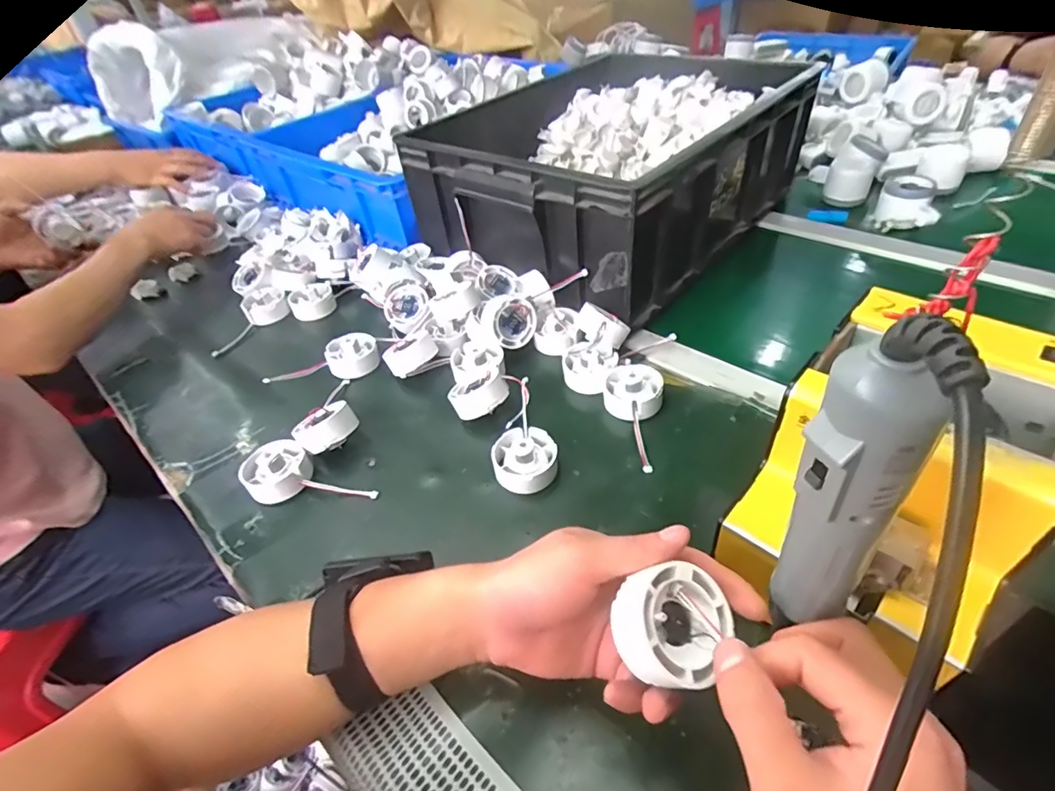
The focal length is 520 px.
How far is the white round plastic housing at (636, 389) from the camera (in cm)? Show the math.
Opposite edges: (602, 392), (663, 392)
Physical span: about 5.8 cm
Apparent span = 663 - 602 = 61 px
Distance = focal length * physical span / apparent span = 520 * 5.8 / 61 = 49.4 cm
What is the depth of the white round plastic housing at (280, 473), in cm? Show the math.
Opposite edges: (248, 493), (304, 450)
Physical span: about 6.3 cm
Apparent span = sqrt((304 - 248)^2 + (493 - 450)^2) = 71 px
Distance = focal length * physical span / apparent span = 520 * 6.3 / 71 = 46.1 cm
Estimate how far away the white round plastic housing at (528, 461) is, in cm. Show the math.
Opposite edges: (520, 427), (520, 494)
Physical span: about 5.8 cm
Apparent span = 494 - 427 = 67 px
Distance = focal length * physical span / apparent span = 520 * 5.8 / 67 = 45.0 cm
